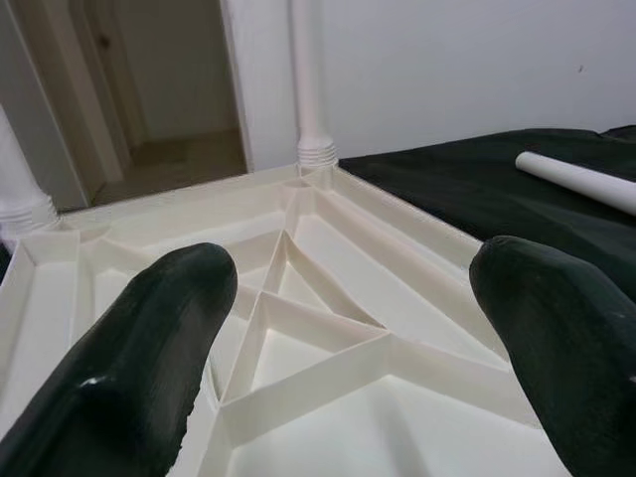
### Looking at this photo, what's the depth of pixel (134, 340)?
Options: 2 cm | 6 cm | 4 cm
6 cm

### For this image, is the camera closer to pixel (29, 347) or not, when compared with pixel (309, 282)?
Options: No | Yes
Yes

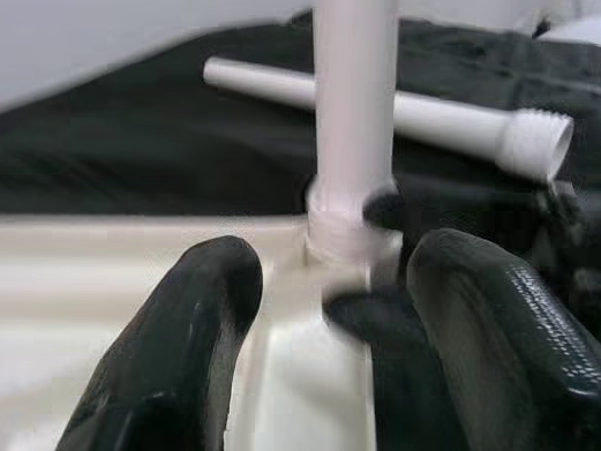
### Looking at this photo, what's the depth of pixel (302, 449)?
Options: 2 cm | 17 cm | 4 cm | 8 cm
17 cm

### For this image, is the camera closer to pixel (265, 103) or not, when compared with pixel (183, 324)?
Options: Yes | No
No

